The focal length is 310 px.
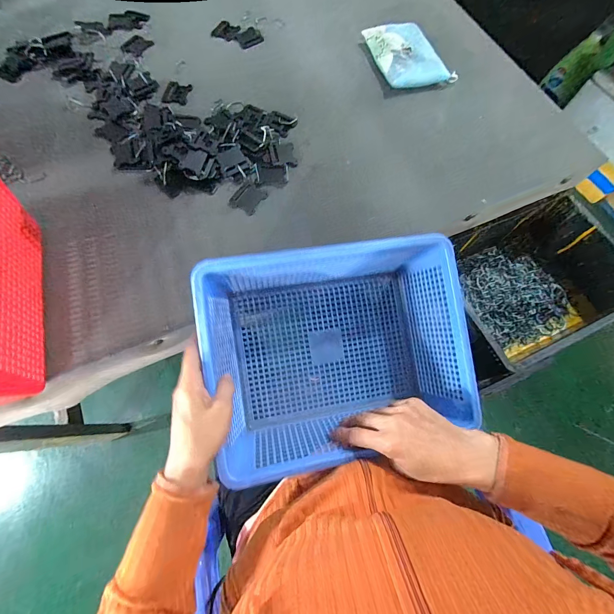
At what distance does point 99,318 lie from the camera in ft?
1.356

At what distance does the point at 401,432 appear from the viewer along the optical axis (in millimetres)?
307

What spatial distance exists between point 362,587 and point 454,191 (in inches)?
22.26

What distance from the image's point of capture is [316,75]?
597 mm

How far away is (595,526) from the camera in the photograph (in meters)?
0.249

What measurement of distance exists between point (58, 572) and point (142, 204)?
1.071 metres

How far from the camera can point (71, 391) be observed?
0.418m

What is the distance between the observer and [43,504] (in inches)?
35.51

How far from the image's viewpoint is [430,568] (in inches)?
6.96

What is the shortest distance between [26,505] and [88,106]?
1.092 metres

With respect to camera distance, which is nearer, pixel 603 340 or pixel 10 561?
pixel 10 561

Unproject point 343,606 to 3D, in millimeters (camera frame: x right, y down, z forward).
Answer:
(21, 166, 171)

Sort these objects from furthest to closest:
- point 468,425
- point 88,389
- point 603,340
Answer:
point 603,340 → point 88,389 → point 468,425

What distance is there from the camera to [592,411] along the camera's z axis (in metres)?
1.057

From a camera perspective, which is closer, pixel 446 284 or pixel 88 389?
pixel 446 284

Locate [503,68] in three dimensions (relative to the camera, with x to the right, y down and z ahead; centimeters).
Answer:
(39.5, -48.0, 61.8)

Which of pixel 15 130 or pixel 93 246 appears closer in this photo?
pixel 93 246

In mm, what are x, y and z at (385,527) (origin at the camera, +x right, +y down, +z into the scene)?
(53, 149, 208)

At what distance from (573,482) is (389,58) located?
2.317 ft

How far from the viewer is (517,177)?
0.572 metres

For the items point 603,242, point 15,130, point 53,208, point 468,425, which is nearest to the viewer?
point 468,425

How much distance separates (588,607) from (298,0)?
3.387 feet

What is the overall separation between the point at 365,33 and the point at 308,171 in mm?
376
